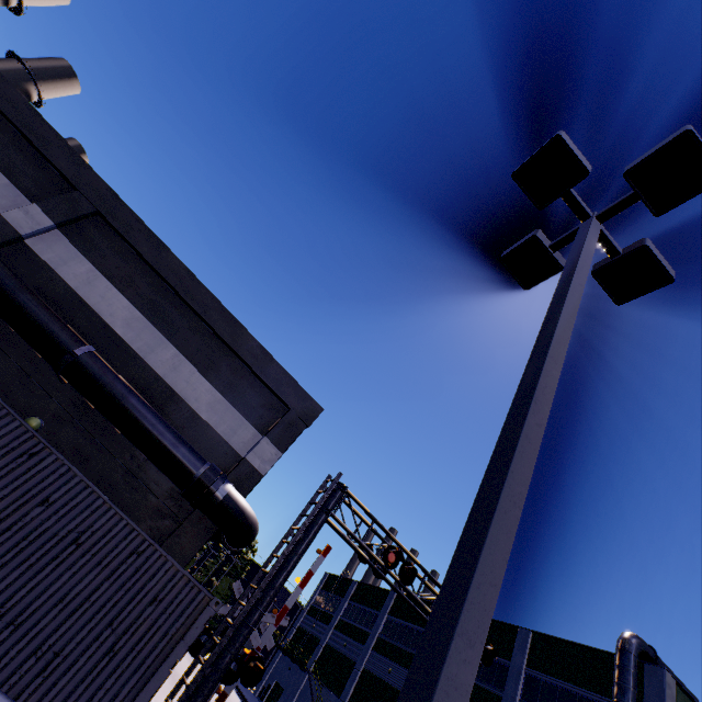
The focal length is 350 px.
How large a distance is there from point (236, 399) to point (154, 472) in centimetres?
341

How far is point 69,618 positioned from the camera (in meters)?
5.57

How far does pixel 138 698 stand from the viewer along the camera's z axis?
559 cm

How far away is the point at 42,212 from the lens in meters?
11.8

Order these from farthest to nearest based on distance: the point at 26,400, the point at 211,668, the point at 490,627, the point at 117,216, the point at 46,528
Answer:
the point at 490,627, the point at 117,216, the point at 26,400, the point at 211,668, the point at 46,528

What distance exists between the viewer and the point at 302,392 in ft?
46.3

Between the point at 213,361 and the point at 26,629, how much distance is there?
859 cm

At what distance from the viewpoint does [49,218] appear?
1180 centimetres

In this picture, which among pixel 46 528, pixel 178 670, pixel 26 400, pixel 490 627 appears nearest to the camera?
pixel 46 528

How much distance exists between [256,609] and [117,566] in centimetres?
521

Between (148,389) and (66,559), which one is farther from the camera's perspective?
(148,389)

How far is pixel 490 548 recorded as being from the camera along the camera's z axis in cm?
174

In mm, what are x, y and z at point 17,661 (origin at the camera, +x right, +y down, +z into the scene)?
(-4910, 4572, 5160)

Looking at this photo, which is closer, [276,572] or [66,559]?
[66,559]

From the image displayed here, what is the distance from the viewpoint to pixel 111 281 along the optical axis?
12.2m

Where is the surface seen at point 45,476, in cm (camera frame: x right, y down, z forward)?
(-527, 217, 605)

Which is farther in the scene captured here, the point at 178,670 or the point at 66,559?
the point at 178,670

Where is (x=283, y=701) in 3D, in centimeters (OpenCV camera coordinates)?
(-718, 3729, 3734)

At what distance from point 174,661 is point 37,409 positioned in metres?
8.02

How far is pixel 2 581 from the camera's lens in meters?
5.36

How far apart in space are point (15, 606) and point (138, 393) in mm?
6804

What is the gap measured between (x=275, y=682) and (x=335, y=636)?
9.61m

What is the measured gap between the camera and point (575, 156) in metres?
4.34
